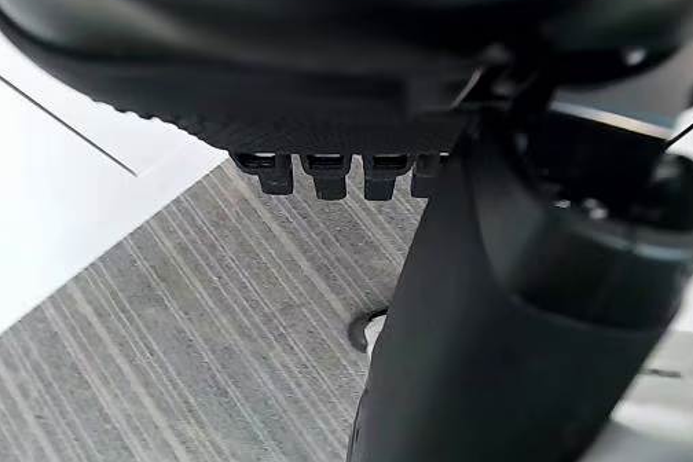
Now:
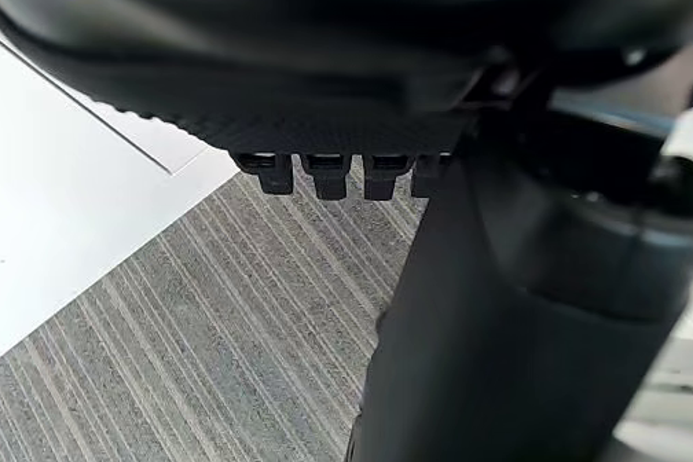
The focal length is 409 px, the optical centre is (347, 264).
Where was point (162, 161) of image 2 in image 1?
[127, 163]
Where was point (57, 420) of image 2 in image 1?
[22, 428]
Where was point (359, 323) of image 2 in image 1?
[330, 323]
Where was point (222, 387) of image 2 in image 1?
[192, 390]
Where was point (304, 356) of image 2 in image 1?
[275, 357]
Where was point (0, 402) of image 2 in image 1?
out of view
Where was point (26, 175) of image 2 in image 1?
out of view
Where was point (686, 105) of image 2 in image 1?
on the gripper
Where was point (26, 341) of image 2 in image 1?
out of view
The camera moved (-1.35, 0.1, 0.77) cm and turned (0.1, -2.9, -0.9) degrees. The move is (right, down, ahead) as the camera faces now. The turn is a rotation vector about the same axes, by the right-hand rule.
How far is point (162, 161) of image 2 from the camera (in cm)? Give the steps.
Same point in image 1: (127, 163)
Lens distortion: small
Corrected for the turn = (127, 163) rotated by (-0.1, 2.9, 0.9) degrees = (155, 163)
Disparity in x = 155 - 162 = -7 px, too small to triangulate
Depth: about 55.4 cm
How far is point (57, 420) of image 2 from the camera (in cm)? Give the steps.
Same point in image 1: (22, 428)
Lens distortion: small
Corrected for the turn = (22, 428) rotated by (-0.1, 2.9, 0.9) degrees = (52, 418)
Disparity in x = 52 - 57 = -5 px, too small to triangulate
Depth: about 63.9 cm
